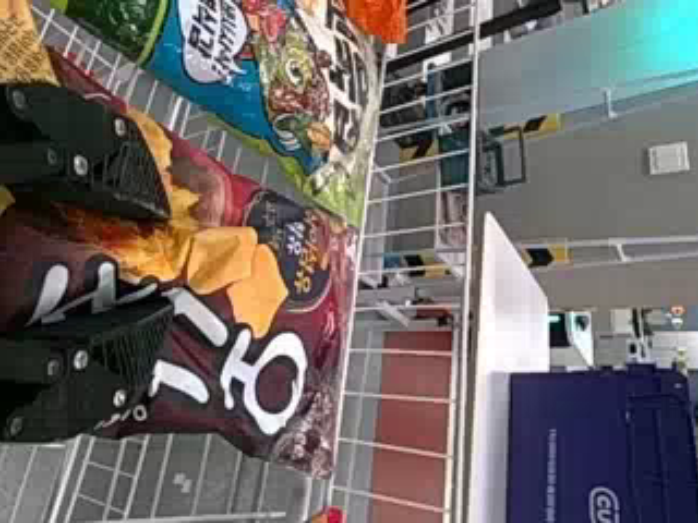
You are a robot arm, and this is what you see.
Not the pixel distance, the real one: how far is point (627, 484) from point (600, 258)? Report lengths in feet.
3.7 feet.

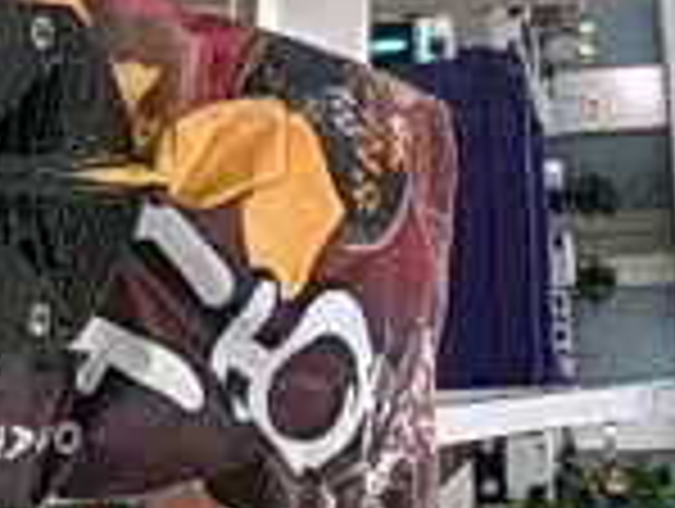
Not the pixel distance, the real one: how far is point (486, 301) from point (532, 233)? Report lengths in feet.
0.4 feet.

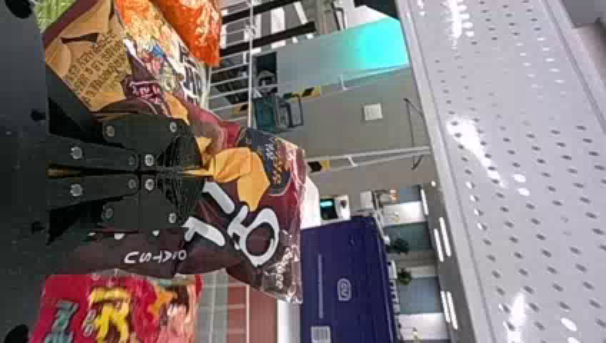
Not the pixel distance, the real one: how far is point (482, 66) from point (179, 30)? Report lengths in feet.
1.4 feet.

